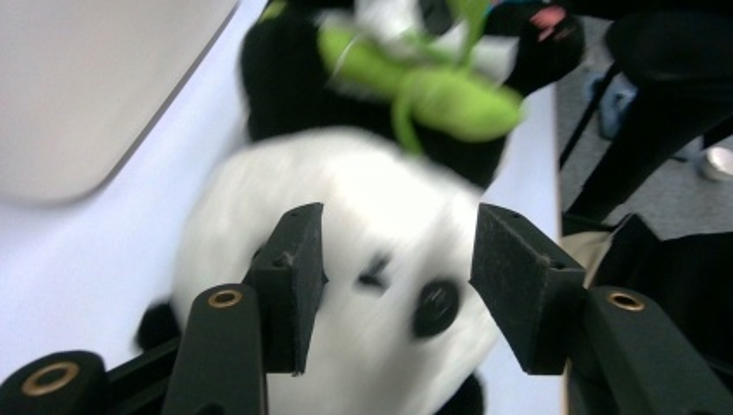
Tell me the distance between the camera and the plush panda near 363,286.
Approx. 9.6 cm

What depth would a depth sensor at the camera report for the spot at 552,350?
Approx. 7.1 cm

camera to the spot at 339,320 distance pls
Approx. 9.6 cm

Need depth of the spot at 208,170 from the camera.
Approx. 24.6 cm

dist the plush panda near 363,286 to the spot at 465,38?
Approx. 10.3 cm

How far would I have to move to get from the spot at 208,170 to the spot at 339,320 in a straight line?
Approx. 18.6 cm

Please report the distance between the lens and the spot at 649,57.
Approx. 31.7 cm

